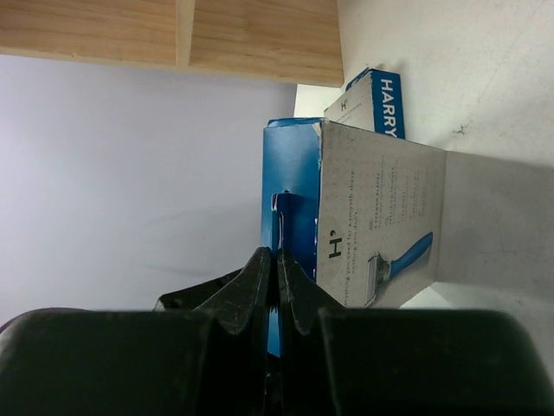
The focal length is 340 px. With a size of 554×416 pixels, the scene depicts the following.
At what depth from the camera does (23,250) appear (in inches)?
24.49

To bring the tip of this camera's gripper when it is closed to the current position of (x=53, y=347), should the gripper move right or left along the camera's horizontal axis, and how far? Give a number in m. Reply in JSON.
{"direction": "left", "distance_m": 0.018}

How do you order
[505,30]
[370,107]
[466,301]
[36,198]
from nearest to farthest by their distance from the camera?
[505,30] → [466,301] → [370,107] → [36,198]

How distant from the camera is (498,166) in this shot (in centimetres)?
23.6

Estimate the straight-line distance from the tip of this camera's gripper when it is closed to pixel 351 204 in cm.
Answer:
4.9

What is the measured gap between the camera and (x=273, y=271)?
0.132 m

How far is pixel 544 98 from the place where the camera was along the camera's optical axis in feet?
0.675

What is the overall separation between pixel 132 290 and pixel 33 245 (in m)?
0.201

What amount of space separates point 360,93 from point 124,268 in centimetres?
57.6

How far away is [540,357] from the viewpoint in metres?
0.209

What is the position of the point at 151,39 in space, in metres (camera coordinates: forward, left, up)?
(0.383, 0.141, 0.190)

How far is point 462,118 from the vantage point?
26.6cm

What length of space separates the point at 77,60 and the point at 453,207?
0.401 meters

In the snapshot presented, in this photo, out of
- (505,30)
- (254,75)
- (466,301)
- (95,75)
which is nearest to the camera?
(505,30)

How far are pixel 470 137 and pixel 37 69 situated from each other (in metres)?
0.612

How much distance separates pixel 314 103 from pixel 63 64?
0.406 meters

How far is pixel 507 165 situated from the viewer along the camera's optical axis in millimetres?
229

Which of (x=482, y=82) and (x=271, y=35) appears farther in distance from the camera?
(x=271, y=35)

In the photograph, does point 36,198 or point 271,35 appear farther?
point 36,198

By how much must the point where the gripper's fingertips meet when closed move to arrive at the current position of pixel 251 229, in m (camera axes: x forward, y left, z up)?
(0.596, 0.049, -0.030)

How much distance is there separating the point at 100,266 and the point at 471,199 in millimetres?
660

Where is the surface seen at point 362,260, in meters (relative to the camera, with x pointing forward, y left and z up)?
(0.185, -0.047, -0.029)

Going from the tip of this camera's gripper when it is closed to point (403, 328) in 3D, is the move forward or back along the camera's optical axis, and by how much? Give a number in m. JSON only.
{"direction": "back", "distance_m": 0.117}

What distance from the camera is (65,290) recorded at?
673 mm

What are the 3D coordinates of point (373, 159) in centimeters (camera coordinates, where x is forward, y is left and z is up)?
(18.2, -5.2, 2.5)

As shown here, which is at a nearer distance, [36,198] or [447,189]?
[447,189]

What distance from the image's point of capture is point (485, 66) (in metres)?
0.245
